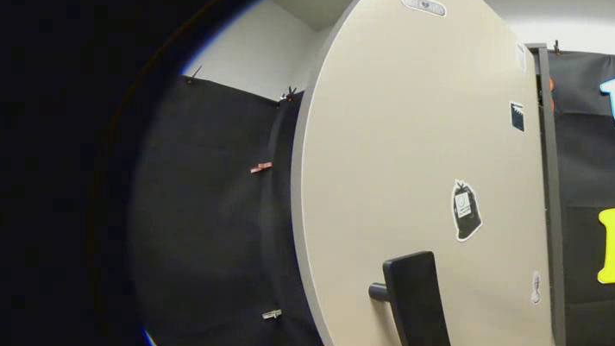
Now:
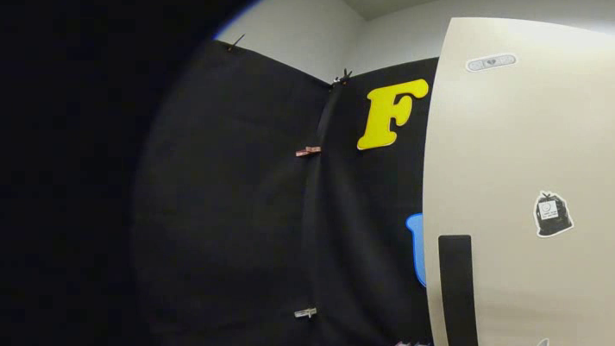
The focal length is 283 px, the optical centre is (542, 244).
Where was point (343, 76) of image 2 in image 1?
[288, 93]
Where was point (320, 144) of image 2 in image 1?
[271, 159]
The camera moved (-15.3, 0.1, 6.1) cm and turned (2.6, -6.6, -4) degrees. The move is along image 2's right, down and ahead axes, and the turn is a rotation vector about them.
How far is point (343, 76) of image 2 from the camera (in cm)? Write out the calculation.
In image 1: (288, 93)
Lens distortion: too large to triangulate
Estimated depth ≈ 76.6 cm
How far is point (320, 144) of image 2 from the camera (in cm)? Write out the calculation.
In image 1: (271, 159)
Lens distortion: too large to triangulate
Estimated depth ≈ 79.7 cm
